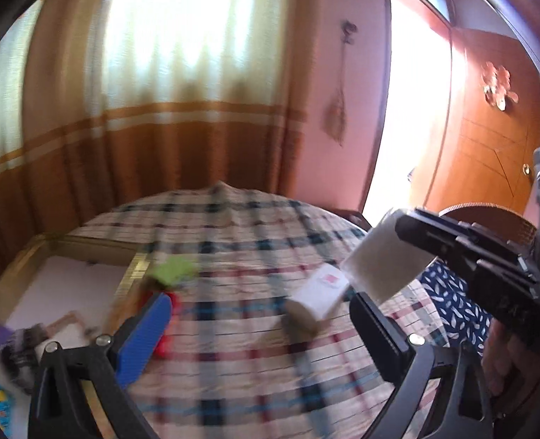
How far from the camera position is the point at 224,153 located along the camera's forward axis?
0.66m

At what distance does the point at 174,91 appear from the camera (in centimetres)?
49.5

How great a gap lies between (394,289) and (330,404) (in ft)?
0.36

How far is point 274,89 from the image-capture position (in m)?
0.56

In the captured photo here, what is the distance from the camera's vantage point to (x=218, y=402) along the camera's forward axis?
12.2 centimetres

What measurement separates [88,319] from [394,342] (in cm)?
25.1

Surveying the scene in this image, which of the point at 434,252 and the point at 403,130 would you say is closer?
the point at 434,252

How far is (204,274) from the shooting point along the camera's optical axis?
0.812 feet

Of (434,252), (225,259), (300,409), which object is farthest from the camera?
(225,259)

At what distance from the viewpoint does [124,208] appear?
0.34m

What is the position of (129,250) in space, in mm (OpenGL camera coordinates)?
(-157, -33, -202)

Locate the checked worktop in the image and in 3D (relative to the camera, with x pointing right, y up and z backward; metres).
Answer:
[231,379], at (-0.031, -0.133, -0.142)

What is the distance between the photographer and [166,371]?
13.6cm

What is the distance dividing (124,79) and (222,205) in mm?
500

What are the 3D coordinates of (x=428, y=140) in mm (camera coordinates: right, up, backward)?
(1245, 637, -1277)

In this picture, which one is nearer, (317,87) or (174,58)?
(174,58)

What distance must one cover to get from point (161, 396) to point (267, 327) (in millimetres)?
122

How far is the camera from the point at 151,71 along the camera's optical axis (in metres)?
0.45
